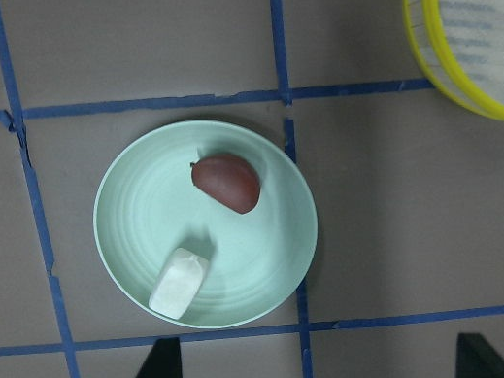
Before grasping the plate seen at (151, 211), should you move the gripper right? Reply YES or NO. NO.
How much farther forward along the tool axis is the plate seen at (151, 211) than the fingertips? 26.8 cm ahead.
